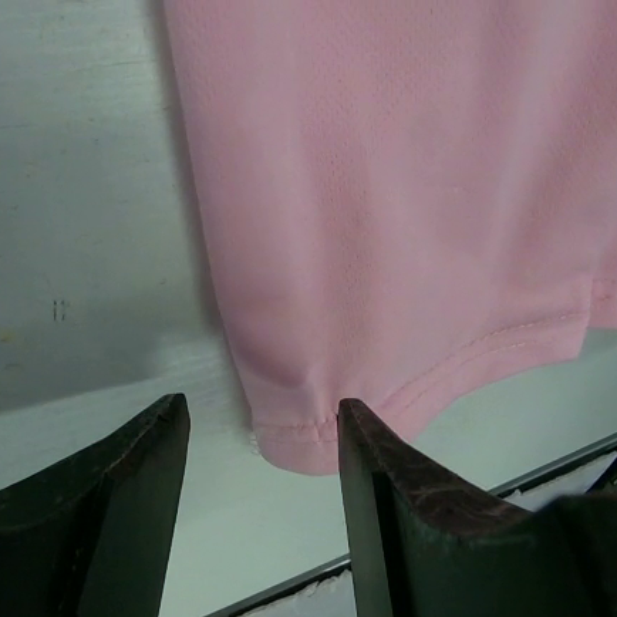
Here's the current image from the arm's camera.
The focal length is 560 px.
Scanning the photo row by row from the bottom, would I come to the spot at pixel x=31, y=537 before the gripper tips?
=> yes
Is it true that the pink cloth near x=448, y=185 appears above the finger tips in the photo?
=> yes
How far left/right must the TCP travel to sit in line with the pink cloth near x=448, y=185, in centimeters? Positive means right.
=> 5.0
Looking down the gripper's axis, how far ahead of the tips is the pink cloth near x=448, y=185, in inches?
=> 1.9
